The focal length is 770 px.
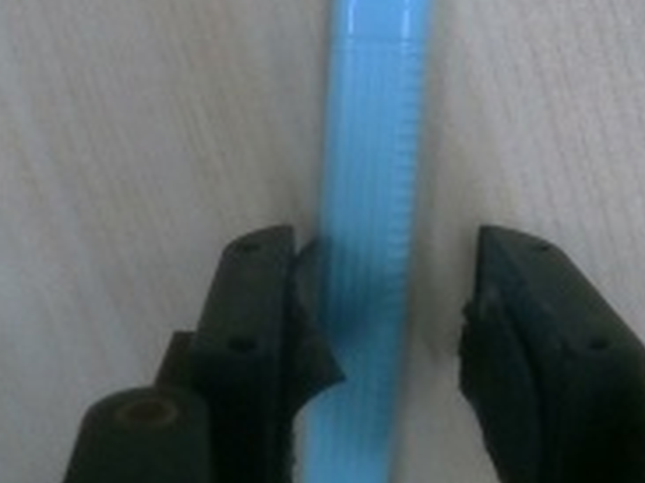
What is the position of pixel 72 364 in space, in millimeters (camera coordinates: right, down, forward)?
(-38, 19, 117)

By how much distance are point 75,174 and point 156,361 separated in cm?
3.0

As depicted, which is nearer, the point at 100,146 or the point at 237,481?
the point at 237,481

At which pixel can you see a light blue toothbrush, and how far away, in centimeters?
[382,79], 10.1 centimeters

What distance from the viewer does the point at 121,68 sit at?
0.106 meters

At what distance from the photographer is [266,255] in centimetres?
9.4

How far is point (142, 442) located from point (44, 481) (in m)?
0.068

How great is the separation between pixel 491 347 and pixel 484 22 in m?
0.045

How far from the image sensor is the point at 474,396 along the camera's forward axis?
92 millimetres

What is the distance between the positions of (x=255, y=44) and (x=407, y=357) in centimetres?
5.0

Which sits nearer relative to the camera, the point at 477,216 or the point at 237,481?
the point at 237,481

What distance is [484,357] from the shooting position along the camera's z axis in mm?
87

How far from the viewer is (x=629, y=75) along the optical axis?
0.103m

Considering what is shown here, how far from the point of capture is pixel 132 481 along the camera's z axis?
60 mm

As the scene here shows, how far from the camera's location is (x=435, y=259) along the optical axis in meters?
0.110

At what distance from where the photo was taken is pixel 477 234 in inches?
4.30

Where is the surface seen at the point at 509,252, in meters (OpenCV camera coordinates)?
(0.022, 0.001, 0.090)
